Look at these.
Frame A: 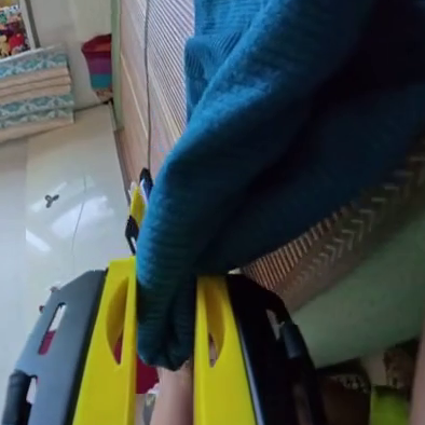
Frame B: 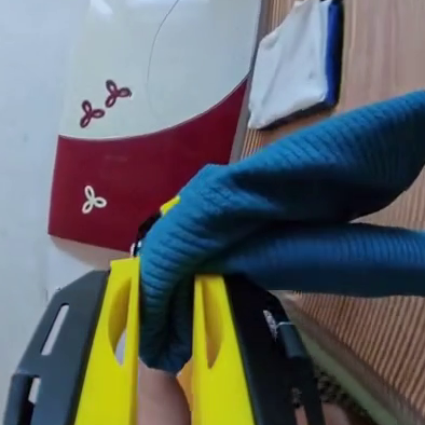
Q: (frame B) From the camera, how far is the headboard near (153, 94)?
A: About 0.99 m.
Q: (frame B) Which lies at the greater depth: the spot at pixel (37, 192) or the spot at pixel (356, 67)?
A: That's the spot at pixel (37, 192).
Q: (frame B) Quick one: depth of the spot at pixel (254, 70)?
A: Roughly 0.92 m.
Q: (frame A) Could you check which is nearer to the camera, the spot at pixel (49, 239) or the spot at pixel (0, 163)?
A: That's the spot at pixel (49, 239).
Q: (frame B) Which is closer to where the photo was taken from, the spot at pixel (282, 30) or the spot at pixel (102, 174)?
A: That's the spot at pixel (282, 30).
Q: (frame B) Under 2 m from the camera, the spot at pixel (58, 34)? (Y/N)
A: Y
